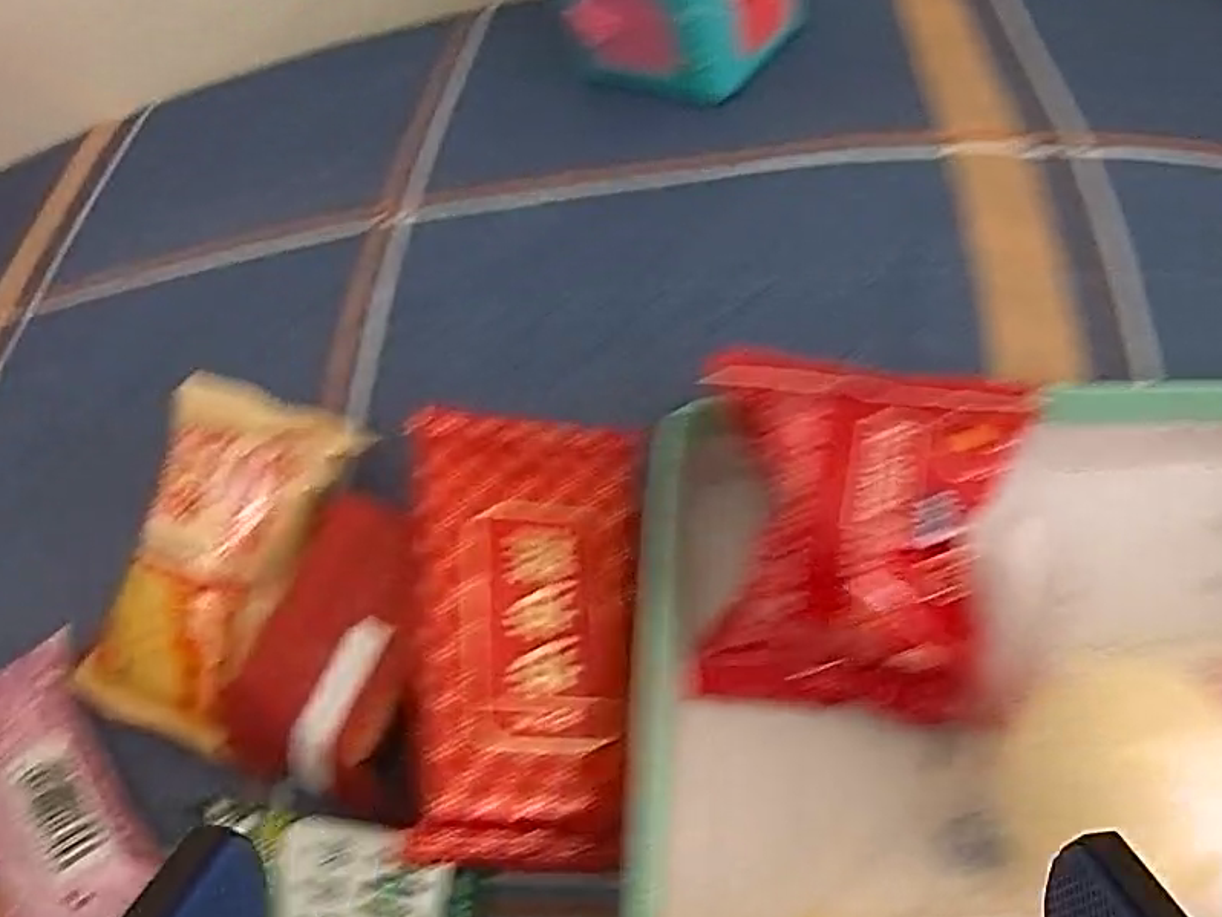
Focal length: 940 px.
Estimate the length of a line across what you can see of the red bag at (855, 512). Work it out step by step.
Real span ≈ 7.5 cm
Opposite edges: (831, 704), (874, 371)
Span in pixels = √((874 - 831)² + (704 - 371)²) = 336 px
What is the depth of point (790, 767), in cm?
21.0
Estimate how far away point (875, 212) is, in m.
0.28
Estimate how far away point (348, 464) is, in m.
0.27
